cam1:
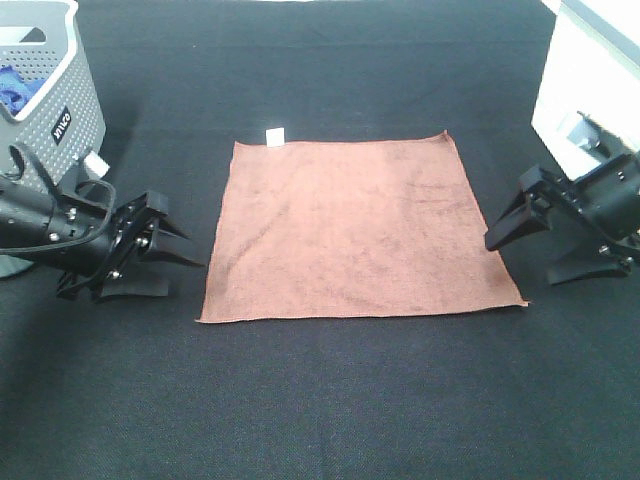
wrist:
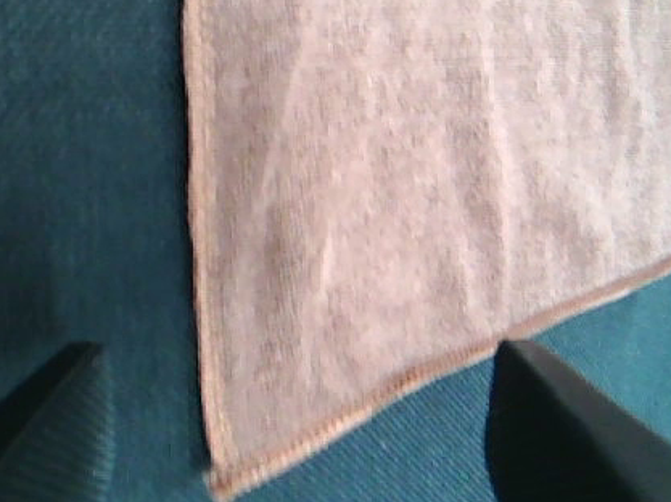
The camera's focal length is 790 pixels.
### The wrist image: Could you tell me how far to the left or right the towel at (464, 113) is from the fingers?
4.7 centimetres right

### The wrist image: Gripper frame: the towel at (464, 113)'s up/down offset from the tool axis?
1.4 centimetres up

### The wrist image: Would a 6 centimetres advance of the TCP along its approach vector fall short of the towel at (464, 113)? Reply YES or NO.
YES

